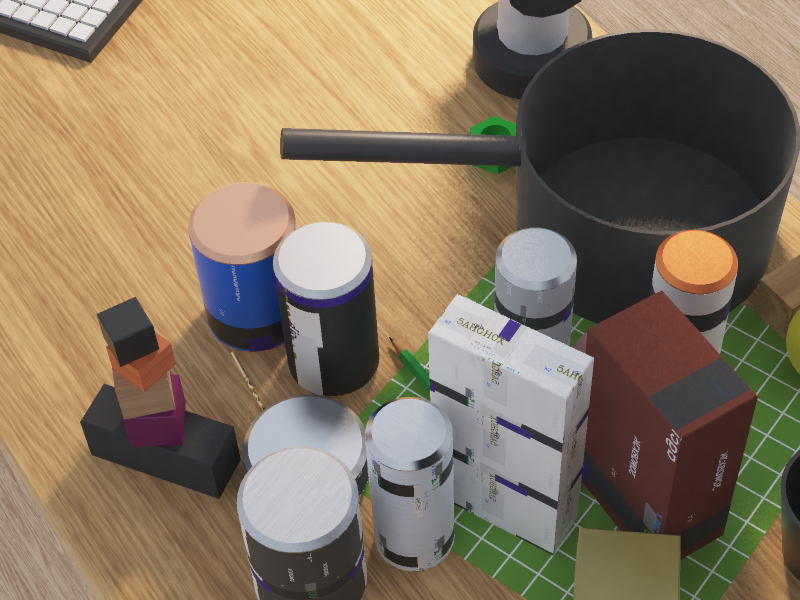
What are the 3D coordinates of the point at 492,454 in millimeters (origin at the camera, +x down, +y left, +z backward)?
(97, -58, -1019)

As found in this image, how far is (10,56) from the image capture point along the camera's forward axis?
1380 millimetres

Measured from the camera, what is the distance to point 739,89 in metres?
1.210

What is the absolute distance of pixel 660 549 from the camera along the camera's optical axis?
100.7cm

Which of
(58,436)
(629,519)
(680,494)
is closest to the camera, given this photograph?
(680,494)

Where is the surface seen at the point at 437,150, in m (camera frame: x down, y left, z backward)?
(-0.104, -0.026, -1.132)

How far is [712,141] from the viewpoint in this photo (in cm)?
126.7

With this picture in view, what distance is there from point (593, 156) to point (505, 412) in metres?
0.369

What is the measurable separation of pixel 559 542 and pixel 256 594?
20.2cm

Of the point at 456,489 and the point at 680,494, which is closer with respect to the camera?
the point at 680,494

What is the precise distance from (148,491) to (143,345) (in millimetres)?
149

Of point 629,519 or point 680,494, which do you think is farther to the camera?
point 629,519

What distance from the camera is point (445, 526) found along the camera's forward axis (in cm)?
103.6

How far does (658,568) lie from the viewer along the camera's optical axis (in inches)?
39.35

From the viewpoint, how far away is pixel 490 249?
1.233m

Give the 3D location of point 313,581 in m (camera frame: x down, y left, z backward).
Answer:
(0.172, 0.053, -0.991)

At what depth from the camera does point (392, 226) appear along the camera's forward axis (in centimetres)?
125.0

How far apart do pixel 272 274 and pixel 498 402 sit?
22.1 centimetres

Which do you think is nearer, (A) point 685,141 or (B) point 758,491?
(B) point 758,491

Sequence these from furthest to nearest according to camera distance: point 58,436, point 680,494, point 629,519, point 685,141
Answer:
point 685,141
point 58,436
point 629,519
point 680,494

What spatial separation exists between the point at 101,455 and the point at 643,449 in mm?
382

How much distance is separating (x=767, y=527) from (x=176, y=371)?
42.9 cm

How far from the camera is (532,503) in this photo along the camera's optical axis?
103.5 cm
